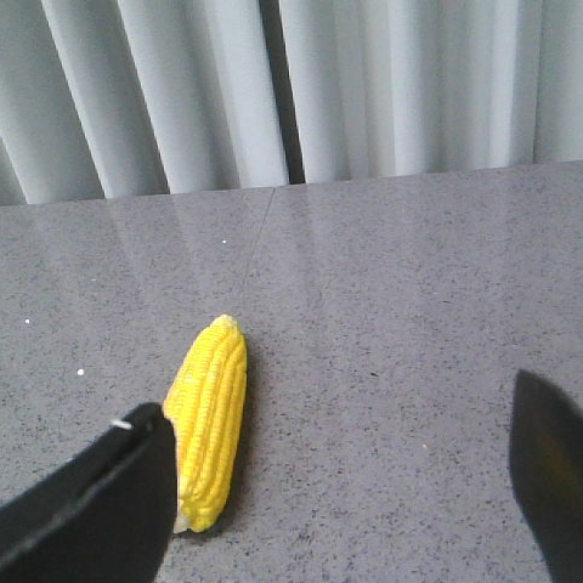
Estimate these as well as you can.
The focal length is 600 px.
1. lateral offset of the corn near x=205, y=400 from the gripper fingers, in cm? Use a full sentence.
The lateral move that lines the hand up with the corn near x=205, y=400 is 8.3 cm to the left.
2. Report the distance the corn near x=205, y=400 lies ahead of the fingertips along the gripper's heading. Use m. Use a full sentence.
The forward distance from the fingertips along the tool axis to the corn near x=205, y=400 is 0.217 m.
